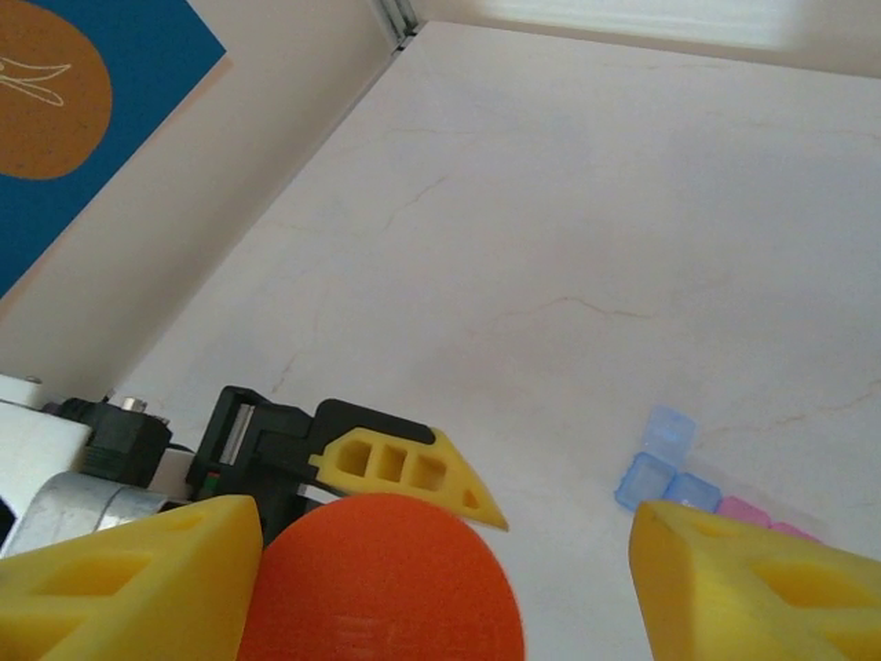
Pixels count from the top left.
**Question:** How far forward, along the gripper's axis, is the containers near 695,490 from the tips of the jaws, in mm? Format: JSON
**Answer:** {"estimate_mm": 190}

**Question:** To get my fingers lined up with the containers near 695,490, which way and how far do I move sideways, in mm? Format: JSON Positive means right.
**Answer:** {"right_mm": 160}

